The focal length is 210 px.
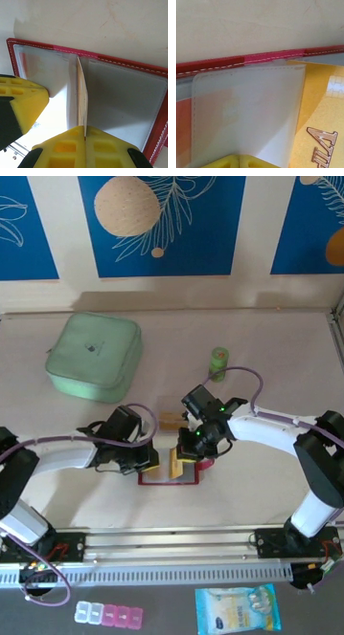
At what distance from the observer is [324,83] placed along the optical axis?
0.352 ft

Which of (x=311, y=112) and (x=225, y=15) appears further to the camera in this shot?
(x=311, y=112)

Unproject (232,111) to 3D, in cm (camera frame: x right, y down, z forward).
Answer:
(-1.1, 1.1, 8.2)

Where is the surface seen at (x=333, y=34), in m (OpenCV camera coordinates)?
(0.045, -0.031, 0.133)

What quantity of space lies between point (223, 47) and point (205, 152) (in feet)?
0.137

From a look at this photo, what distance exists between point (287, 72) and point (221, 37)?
37mm

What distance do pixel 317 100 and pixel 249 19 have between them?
0.055 m

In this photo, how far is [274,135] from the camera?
0.105m

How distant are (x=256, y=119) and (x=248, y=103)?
0.010 metres

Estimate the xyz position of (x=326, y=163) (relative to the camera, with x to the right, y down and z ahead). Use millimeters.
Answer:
(36, 44, 117)

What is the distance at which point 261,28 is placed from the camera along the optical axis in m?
0.090

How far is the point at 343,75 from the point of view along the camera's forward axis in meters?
0.104

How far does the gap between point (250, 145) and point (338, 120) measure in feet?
0.156

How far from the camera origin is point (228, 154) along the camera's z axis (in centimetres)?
8.7

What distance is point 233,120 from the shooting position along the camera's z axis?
0.083 m

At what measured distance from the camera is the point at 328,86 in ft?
0.351

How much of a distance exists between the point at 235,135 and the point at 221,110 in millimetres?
15

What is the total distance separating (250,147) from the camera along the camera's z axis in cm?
9.6

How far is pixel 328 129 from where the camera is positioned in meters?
0.112

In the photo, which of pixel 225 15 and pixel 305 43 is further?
pixel 305 43

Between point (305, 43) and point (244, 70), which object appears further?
point (305, 43)
